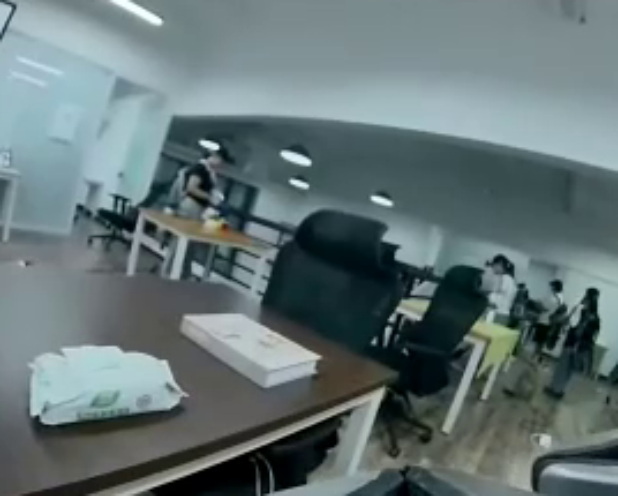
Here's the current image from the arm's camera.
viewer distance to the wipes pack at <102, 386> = 0.400 meters.
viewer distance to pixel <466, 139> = 2.499 meters.
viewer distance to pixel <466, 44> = 2.597 meters.
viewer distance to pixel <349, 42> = 3.349 meters.
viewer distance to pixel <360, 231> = 1.074 meters.
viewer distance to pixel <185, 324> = 0.770 meters.
